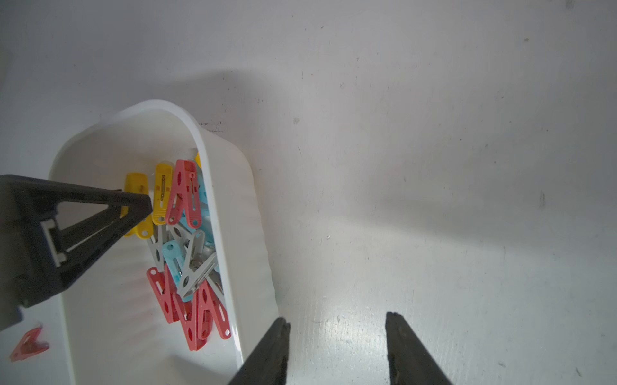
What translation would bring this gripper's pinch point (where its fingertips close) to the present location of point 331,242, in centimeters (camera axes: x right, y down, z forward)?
(1.0, -1.6, 7.9)

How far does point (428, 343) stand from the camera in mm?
156

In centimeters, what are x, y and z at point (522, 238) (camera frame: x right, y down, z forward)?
(13.7, 2.6, 14.1)

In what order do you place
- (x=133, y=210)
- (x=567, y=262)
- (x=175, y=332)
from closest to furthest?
(x=567, y=262) < (x=133, y=210) < (x=175, y=332)

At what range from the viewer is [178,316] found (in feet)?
0.68

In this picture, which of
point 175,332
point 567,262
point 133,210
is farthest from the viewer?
point 175,332

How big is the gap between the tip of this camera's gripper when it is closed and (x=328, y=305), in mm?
86

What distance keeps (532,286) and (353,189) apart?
12.9 centimetres

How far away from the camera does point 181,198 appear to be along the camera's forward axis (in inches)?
7.53

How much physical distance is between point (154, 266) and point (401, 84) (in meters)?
0.28

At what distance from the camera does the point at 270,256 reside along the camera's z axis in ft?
0.61

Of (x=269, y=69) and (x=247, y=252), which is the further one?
(x=269, y=69)

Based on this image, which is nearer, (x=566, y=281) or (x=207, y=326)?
(x=566, y=281)

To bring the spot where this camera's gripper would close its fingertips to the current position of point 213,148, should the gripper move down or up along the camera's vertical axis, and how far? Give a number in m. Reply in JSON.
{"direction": "up", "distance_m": 0.080}

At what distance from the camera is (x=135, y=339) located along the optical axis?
196 millimetres

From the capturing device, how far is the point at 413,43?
157mm

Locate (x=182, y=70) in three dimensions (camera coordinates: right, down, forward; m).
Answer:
(-0.127, -0.114, 0.210)

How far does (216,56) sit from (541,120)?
25.6 centimetres

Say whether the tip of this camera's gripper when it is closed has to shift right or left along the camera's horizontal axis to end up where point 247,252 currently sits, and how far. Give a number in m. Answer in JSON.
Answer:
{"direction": "left", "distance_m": 0.051}

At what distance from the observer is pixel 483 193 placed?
147 millimetres

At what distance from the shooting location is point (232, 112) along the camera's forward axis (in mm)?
196

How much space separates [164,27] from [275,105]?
0.15 meters

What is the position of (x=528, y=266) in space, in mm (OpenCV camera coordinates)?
(140, 42, 140)

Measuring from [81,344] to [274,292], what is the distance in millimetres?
149

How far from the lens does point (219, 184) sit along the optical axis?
0.452 ft

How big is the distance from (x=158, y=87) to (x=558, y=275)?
1.164 ft
